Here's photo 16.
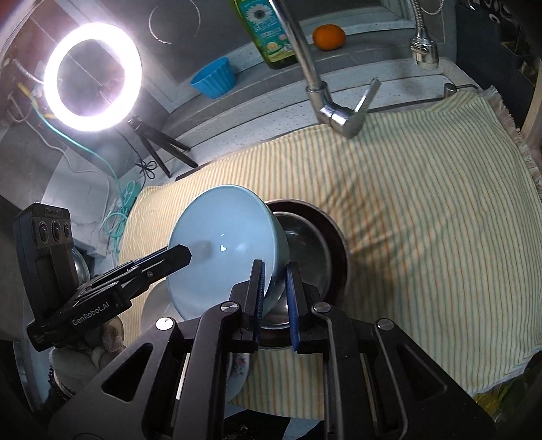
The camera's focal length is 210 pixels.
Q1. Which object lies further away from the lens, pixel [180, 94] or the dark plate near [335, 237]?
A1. Pixel [180, 94]

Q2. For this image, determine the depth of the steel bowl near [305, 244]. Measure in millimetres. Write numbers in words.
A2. One hundred ninety-one millimetres

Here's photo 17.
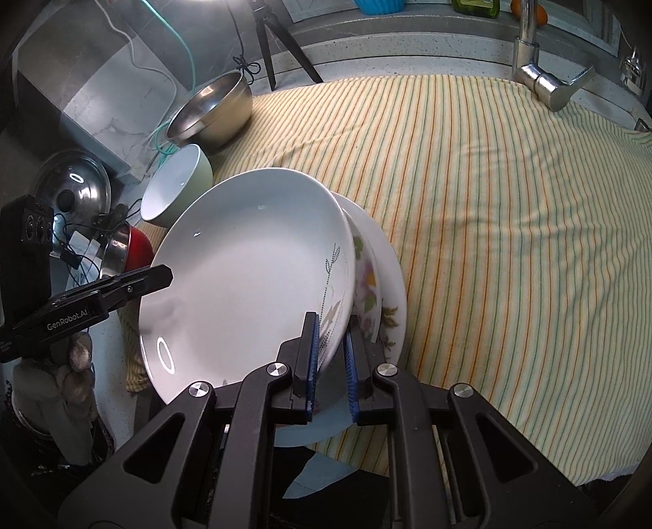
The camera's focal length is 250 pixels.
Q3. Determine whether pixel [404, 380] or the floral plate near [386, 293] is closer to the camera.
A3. Pixel [404, 380]

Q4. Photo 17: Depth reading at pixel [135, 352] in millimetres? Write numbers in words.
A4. Two hundred eighty-three millimetres

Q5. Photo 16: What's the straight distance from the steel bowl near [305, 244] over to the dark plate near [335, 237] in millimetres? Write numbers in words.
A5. Thirty-two millimetres

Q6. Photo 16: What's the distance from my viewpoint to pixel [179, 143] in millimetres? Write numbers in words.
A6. Five hundred twelve millimetres

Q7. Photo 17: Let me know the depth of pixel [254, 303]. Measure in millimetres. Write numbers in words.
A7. One hundred seventy-one millimetres

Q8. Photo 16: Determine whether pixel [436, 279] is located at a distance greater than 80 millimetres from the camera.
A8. Yes

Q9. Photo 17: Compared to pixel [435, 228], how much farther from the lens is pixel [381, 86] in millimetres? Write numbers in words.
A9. Eighty-seven millimetres

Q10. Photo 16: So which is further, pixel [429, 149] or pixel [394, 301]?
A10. Pixel [429, 149]

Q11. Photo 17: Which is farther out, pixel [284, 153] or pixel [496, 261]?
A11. Pixel [284, 153]

